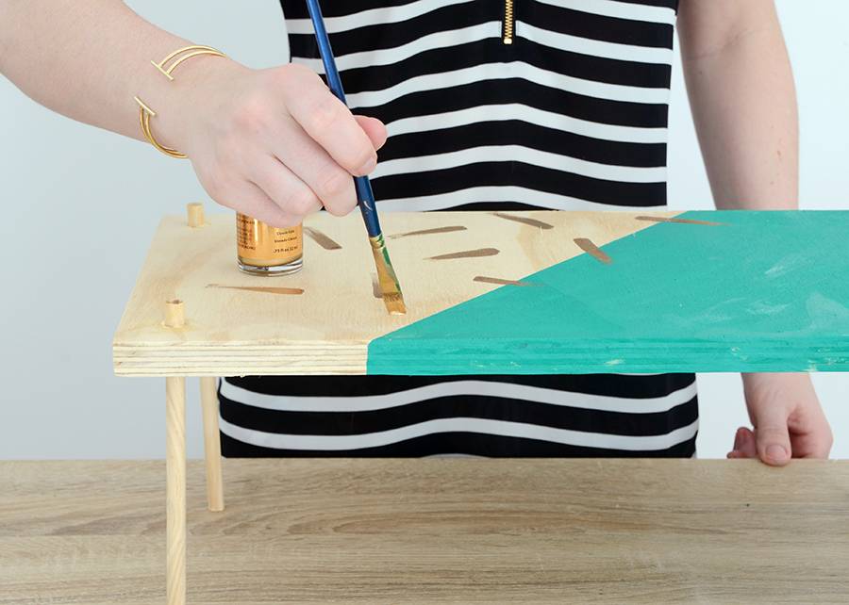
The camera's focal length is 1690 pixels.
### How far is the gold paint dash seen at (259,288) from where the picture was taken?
45.3 inches or so.

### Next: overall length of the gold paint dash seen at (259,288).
Somewhere around 2.6 inches.

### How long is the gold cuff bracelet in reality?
2.6 inches end to end.

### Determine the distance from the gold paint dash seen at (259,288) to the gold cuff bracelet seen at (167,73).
They're about 6.5 inches apart.

